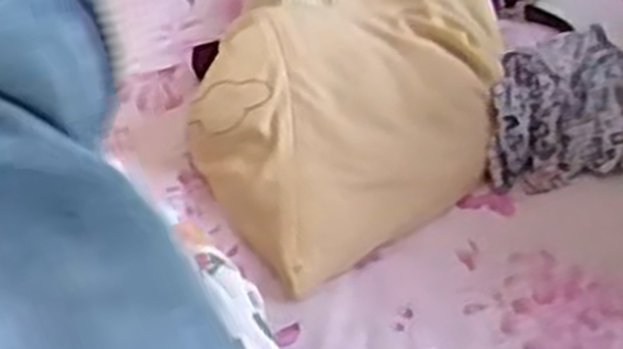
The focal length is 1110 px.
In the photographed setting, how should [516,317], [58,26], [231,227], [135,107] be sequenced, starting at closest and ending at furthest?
[58,26] → [516,317] → [231,227] → [135,107]

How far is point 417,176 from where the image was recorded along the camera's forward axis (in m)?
0.970

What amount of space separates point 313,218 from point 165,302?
2.232 feet

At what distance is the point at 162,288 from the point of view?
0.251m

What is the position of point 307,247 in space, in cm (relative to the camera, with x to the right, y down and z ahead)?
(-0.3, 6.0, 92.0)

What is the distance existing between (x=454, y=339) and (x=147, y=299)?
642 millimetres

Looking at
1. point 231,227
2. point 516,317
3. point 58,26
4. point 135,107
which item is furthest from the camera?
point 135,107

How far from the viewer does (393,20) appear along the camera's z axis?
107.4cm

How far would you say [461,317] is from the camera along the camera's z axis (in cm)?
88.2

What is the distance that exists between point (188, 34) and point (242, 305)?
0.533 metres

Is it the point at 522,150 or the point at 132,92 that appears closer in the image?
the point at 522,150

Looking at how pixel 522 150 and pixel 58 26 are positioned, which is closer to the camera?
pixel 58 26

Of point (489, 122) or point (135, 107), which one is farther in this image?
point (135, 107)

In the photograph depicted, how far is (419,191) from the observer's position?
96.5cm

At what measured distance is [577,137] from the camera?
1001 mm

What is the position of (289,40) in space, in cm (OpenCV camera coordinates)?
(-2.0, -12.2, 100.4)

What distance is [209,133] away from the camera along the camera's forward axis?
99.1 cm

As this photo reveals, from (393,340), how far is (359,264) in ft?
0.286

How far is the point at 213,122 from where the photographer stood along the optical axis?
986 mm

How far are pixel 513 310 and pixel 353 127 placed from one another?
21.1 cm

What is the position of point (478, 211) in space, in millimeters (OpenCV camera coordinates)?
(142, 31, 968)

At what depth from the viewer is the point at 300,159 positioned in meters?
0.970

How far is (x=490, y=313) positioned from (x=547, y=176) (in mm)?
165
